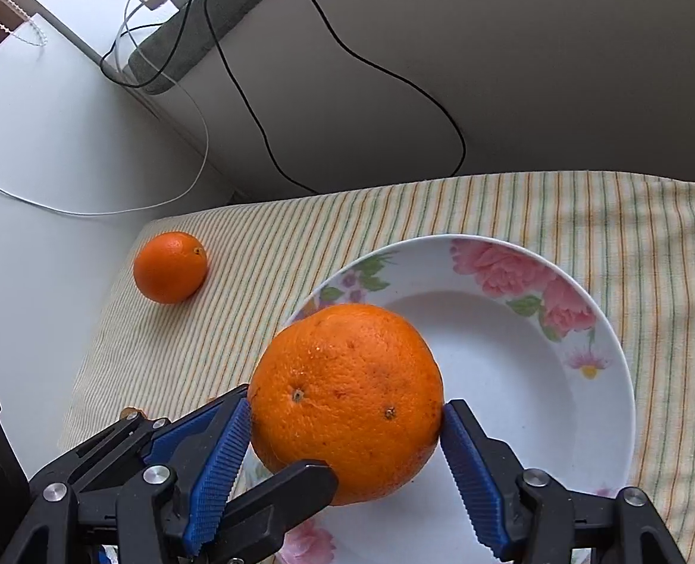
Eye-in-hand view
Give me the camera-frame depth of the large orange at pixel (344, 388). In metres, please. 0.108m
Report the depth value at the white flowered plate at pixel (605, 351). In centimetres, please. 11.2cm
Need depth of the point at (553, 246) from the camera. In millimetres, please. 175mm
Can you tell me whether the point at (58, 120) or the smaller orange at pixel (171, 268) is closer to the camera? the smaller orange at pixel (171, 268)
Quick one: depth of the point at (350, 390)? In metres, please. 0.108m
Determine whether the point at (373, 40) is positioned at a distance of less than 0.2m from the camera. no
